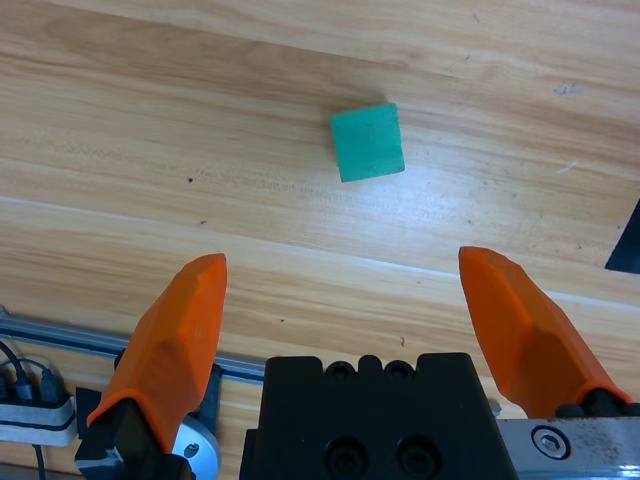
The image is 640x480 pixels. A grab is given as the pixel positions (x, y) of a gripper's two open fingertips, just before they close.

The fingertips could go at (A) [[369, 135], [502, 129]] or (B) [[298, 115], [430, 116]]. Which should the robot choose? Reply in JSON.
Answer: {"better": "B", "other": "finger_hits_object"}

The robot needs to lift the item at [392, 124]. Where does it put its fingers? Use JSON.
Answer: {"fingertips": [[320, 147], [411, 130]]}

